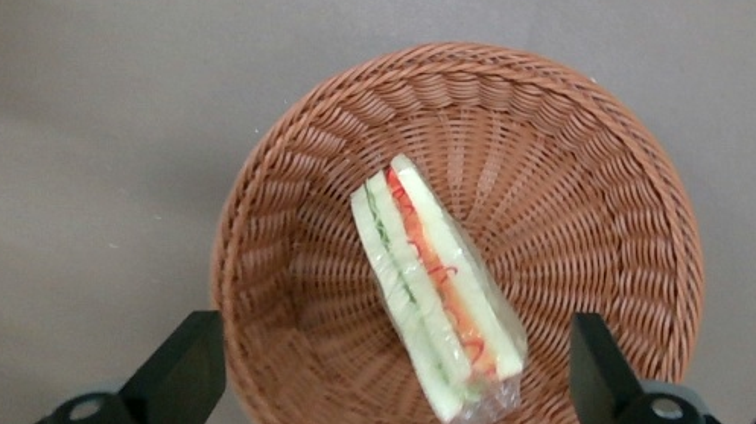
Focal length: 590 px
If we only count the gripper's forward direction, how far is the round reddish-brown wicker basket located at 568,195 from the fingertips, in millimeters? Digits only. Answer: 222
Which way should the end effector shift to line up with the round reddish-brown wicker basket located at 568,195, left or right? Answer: right
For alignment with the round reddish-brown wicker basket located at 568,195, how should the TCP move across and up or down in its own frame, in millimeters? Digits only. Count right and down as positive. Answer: (94, 25)
